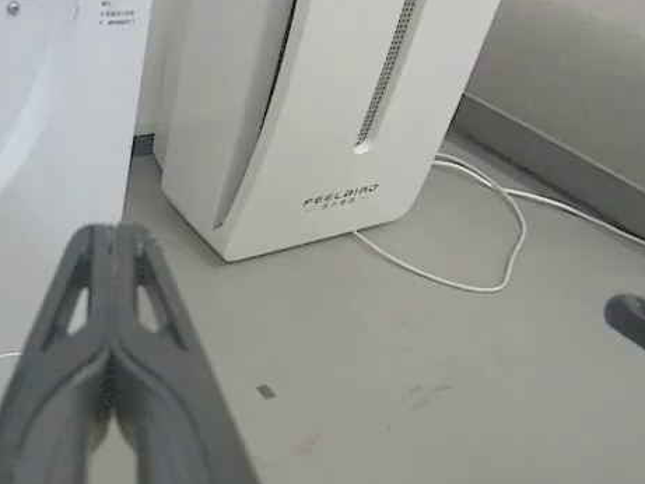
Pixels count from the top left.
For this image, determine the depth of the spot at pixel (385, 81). 95.0 centimeters
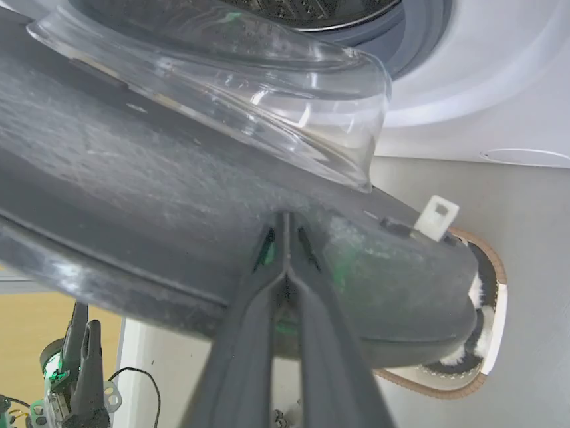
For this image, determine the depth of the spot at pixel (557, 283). 49.9 centimeters
